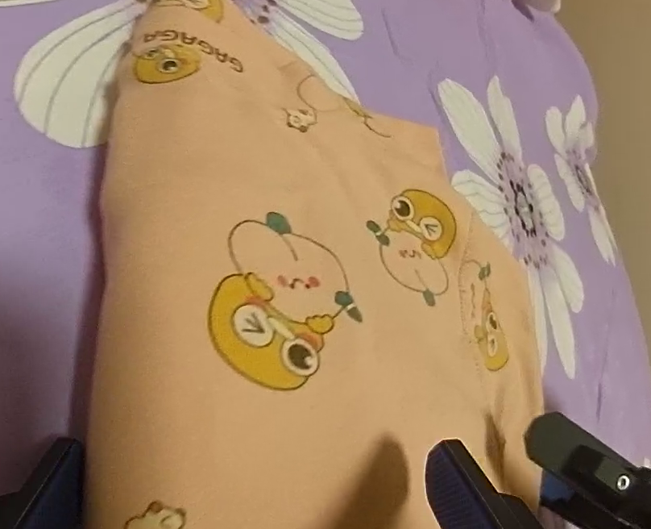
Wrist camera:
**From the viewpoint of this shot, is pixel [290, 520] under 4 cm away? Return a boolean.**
False

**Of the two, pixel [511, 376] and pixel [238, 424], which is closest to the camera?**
pixel [238, 424]

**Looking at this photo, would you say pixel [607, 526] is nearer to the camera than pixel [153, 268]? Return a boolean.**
False

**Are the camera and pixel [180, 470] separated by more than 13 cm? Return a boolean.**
False

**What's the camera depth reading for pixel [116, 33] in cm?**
16.3

